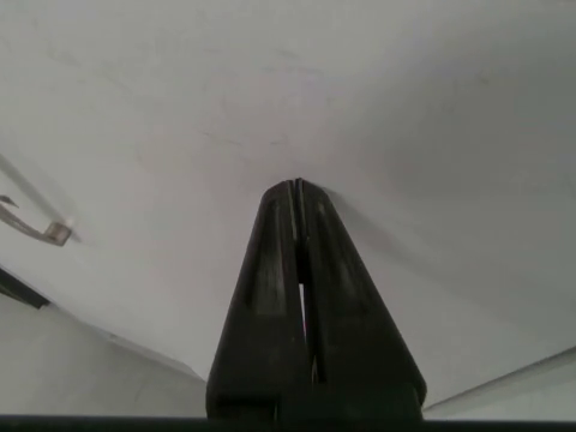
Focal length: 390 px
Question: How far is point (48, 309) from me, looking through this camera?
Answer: 95.7 cm

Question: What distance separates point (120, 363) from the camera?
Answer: 89.9 cm

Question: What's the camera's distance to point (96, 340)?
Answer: 92.5 cm

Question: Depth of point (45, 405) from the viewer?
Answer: 85.3 cm

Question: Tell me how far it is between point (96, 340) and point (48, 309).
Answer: 16.0 cm

